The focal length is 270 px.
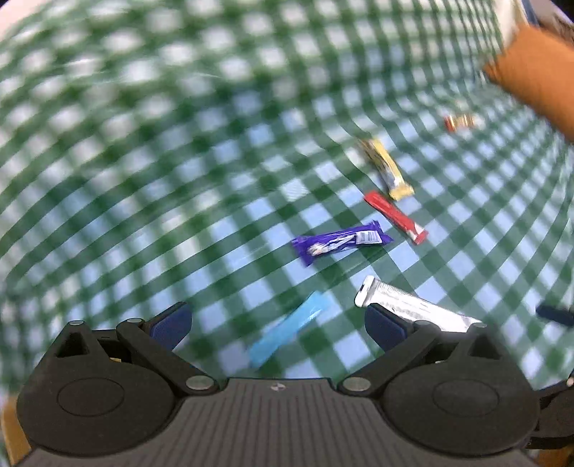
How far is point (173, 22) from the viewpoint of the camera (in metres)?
0.246

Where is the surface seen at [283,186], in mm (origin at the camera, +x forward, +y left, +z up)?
(401, -6, 81)

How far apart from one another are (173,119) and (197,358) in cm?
31.7

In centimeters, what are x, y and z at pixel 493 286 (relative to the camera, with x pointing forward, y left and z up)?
(25.7, -27.5, -5.9)

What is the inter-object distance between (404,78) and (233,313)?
521 millimetres

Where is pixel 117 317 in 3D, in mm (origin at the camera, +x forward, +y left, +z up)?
(340, 248, -118)

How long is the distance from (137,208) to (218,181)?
138 millimetres

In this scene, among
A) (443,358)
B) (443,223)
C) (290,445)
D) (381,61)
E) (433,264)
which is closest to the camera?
(290,445)

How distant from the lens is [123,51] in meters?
0.241

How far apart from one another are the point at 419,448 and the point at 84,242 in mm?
482

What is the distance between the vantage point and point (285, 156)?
0.418 meters

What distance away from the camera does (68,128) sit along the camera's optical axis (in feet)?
0.850

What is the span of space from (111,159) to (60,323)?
0.310 m

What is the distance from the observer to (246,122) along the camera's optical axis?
0.375m

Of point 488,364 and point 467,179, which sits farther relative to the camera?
point 467,179

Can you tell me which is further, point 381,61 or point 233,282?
point 381,61

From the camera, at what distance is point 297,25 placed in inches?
12.11

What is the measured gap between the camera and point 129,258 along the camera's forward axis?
15.05 inches

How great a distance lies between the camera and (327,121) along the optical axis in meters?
0.426

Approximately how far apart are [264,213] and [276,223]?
2.7cm

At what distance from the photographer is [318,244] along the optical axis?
1.063 ft

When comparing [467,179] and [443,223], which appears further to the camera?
[467,179]

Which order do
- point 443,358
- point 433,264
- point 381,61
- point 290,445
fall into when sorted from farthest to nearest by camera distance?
point 381,61
point 433,264
point 443,358
point 290,445
